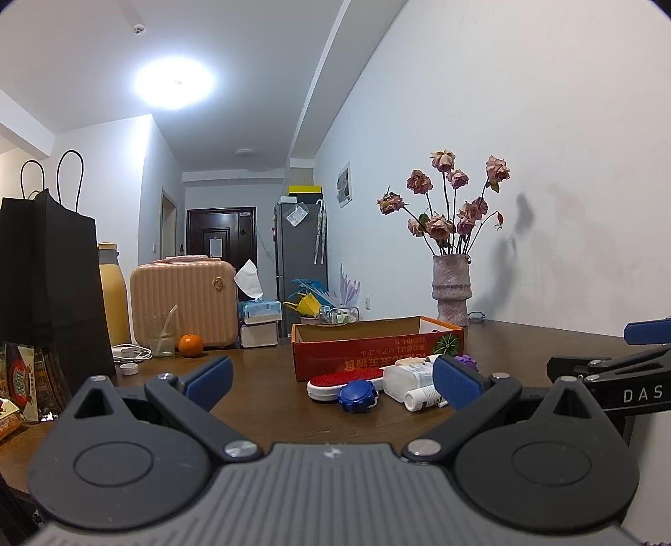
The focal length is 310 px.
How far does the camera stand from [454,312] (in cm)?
95.4

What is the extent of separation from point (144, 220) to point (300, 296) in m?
1.819

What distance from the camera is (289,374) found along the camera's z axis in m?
0.564

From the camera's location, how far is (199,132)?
3207 millimetres

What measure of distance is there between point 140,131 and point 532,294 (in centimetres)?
349.7

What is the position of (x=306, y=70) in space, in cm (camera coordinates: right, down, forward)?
(-23.7, -181.5, 226.6)

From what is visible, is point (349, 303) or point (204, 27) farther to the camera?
point (349, 303)

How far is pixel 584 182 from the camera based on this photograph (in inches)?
24.32

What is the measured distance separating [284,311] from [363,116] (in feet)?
7.107

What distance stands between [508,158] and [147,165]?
10.516ft

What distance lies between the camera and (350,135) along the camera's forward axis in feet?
8.247

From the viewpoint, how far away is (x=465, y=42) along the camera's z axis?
958 millimetres

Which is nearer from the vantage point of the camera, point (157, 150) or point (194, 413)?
point (194, 413)

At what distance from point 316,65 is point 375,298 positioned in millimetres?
2001

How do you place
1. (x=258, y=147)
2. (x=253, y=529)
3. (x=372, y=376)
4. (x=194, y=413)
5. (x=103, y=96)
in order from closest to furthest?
(x=253, y=529)
(x=194, y=413)
(x=372, y=376)
(x=103, y=96)
(x=258, y=147)

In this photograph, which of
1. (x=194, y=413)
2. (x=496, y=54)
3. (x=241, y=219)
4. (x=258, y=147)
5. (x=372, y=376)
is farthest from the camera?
(x=241, y=219)

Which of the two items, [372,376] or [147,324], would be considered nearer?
[372,376]

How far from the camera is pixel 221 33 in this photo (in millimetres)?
1629

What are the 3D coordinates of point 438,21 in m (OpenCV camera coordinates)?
(0.511, -1.266, 1.078)

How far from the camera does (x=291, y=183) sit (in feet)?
13.553

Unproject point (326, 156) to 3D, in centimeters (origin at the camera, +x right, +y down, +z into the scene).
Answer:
(-8.1, -138.0, 332.0)

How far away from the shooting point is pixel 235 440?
0.062m

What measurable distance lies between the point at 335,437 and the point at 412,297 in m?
1.419
